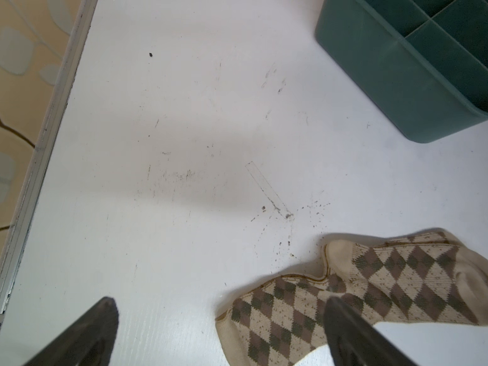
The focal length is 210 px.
**Along the horizontal axis, is the end effector right of the green divided tray at (451, 90)? Reply YES or NO.**
NO

**Looking at the picture, is the tan sock at (401, 280) to the right or to the left of the fingertips?**
right

**Which way does the green divided tray at (451, 90) have to go in the picture to reach the tan sock at (401, 280)? Up or down?**
down

